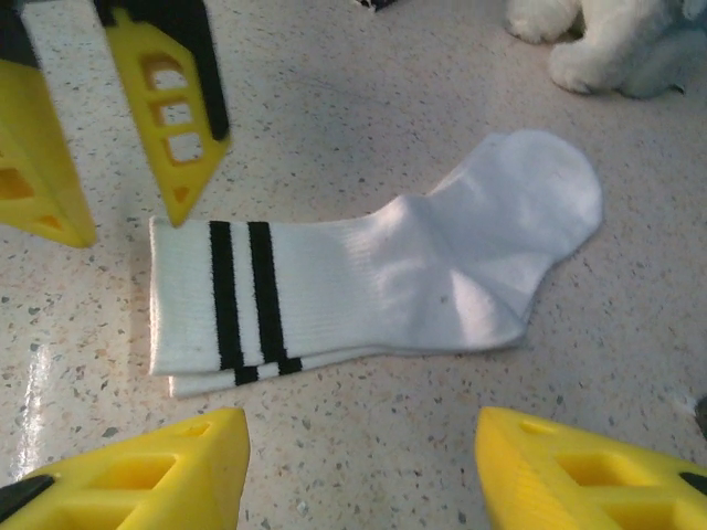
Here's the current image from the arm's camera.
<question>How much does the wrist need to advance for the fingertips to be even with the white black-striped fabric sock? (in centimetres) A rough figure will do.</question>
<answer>Around 13 cm</answer>
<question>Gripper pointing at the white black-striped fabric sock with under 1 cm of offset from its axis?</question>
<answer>No</answer>
